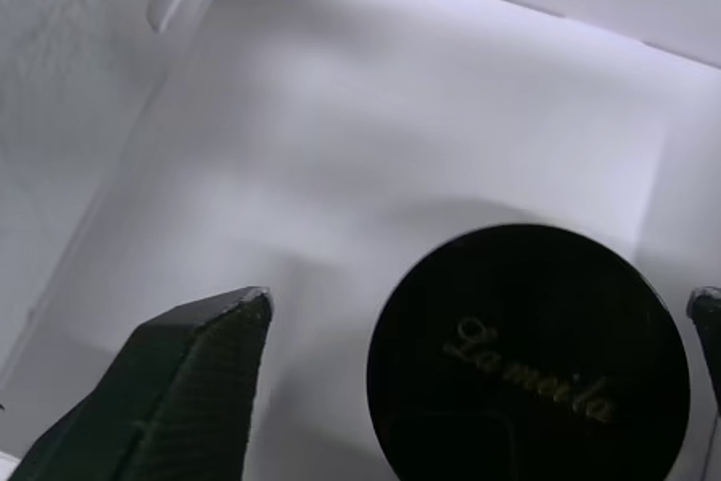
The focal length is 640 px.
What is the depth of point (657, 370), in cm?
8.4
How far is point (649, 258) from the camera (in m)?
0.13
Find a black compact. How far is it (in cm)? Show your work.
Pixel: (530, 374)
Opposite edges: (367, 386), (688, 386)
Apparent span = 688 - 367 = 321 px
True span ≈ 4.2 cm
Distance = focal length * true span / apparent span = 640 * 4.2 / 321 = 8.4 cm
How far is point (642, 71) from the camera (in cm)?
13.9
